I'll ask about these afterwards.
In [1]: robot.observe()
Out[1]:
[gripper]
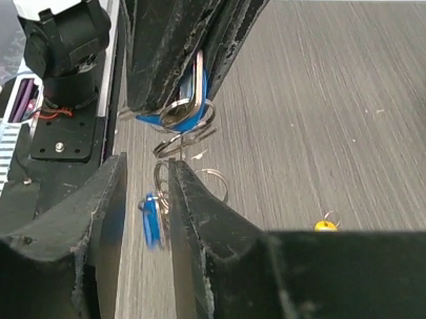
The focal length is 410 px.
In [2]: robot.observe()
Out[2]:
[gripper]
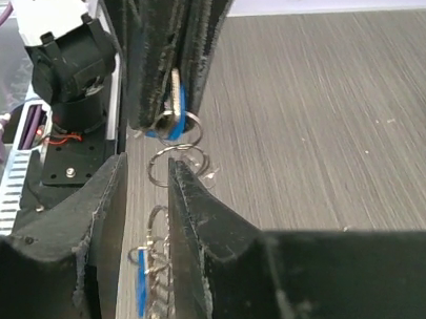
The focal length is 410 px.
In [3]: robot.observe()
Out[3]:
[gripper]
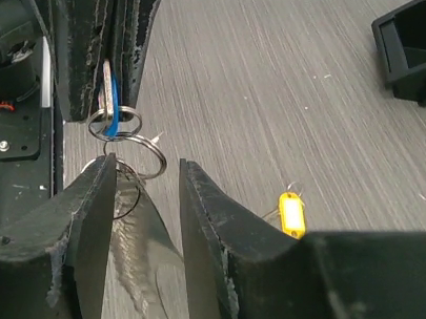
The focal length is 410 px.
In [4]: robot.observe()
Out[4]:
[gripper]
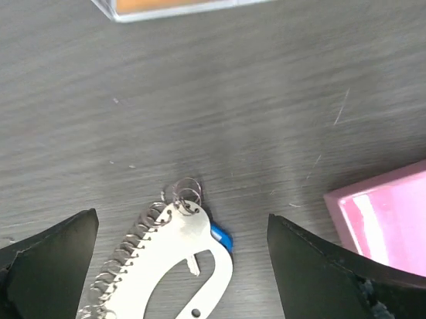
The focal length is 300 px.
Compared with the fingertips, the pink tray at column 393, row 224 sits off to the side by fourteen centimetres to the right.
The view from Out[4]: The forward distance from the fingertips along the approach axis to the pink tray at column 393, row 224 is two centimetres.
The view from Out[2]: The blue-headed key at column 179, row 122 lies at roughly fourteen centimetres from the camera.
